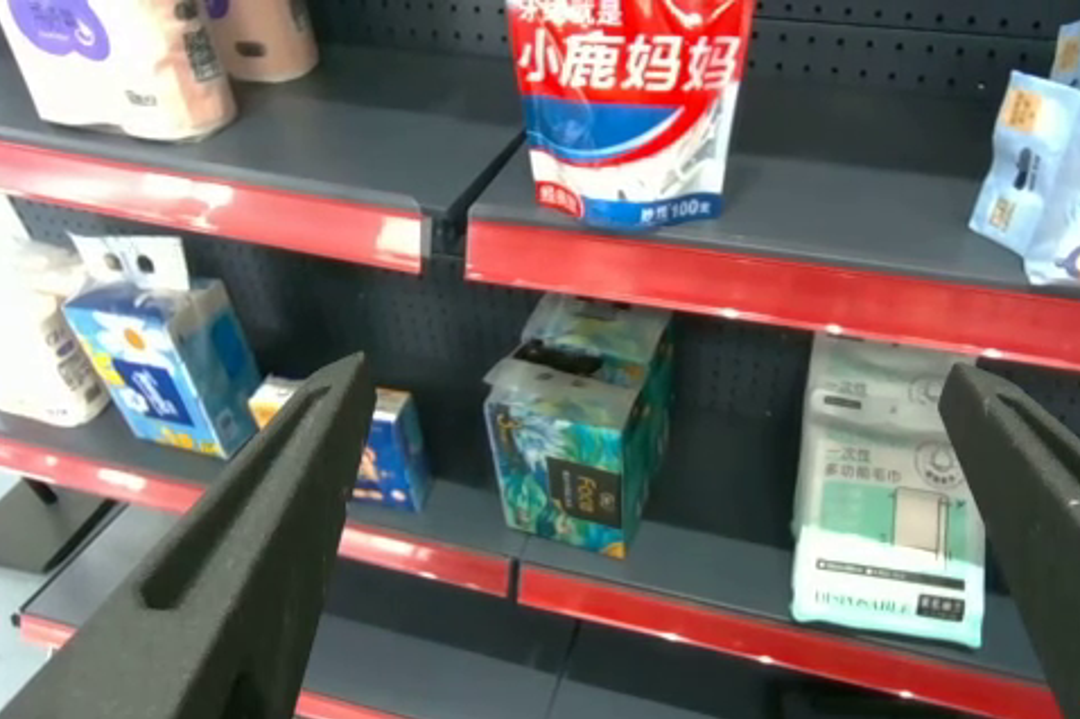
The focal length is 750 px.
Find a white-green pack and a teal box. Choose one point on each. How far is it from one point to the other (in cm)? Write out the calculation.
White-green pack: pixel (886, 516), depth ≈ 71.3 cm
Teal box: pixel (163, 340), depth ≈ 72.5 cm
Gap across the image ≈ 72.0 cm
Depth gap = 72.5 - 71.3 = 1.2 cm
Straight-line distance = √(gap across the image² + depth gap²) = √(72.0² + 1.2²) = 72.0 cm
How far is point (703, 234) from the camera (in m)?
0.475
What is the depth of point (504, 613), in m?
1.080
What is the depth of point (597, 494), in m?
0.696
